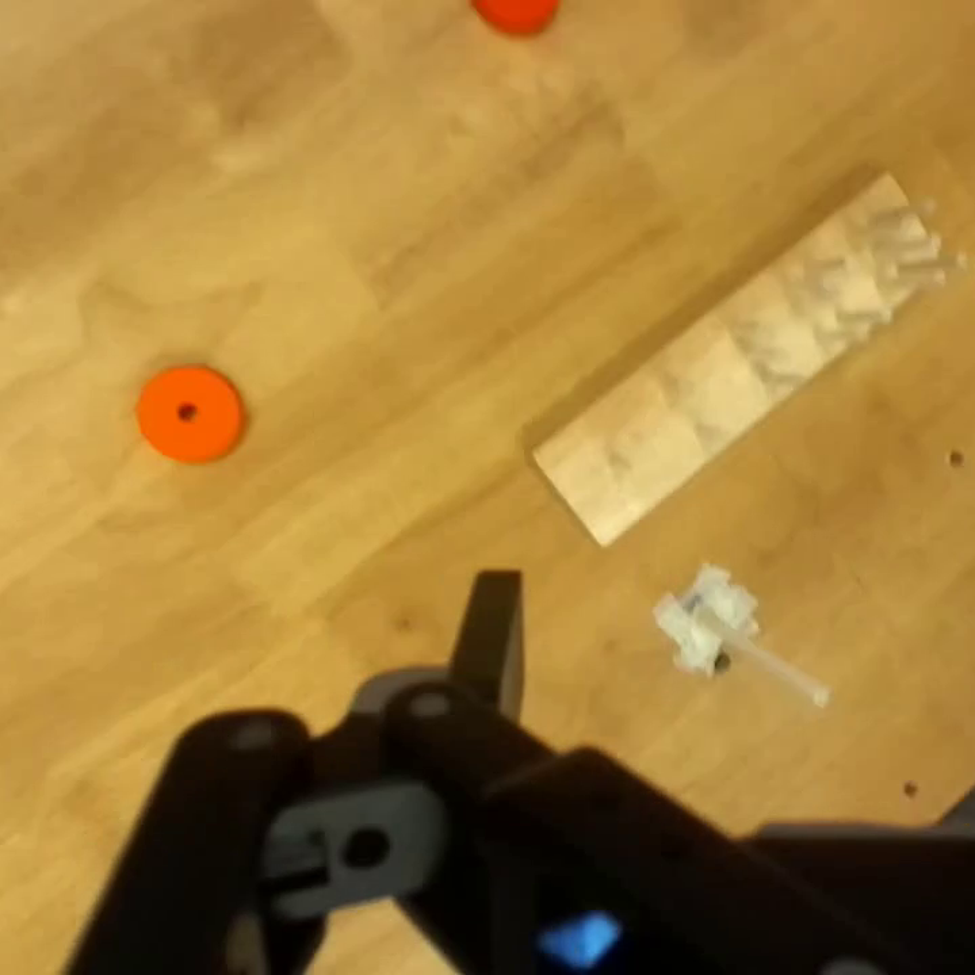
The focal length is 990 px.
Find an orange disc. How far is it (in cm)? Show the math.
Position in the image: (190, 401)
Edge pixels: (190, 367), (190, 462)
Size in pixels = 462 − 367 = 95 px
Actual size ≈ 3.7 cm
Depth = focal length × actual size ÷ size in pixels = 990 × 3.7 ÷ 95 = 38.6 cm
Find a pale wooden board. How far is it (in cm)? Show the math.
Position in the image: (821, 299)
Edge pixels: (565, 500), (922, 220)
Size in pixels = √((922 − 565)² + (500 − 220)²) = 454 px
Actual size ≈ 21.3 cm
Depth = focal length × actual size ÷ size in pixels = 990 × 21.3 ÷ 454 = 46.4 cm
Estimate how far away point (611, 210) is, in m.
0.43
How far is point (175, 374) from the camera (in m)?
0.38
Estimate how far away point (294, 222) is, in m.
0.40
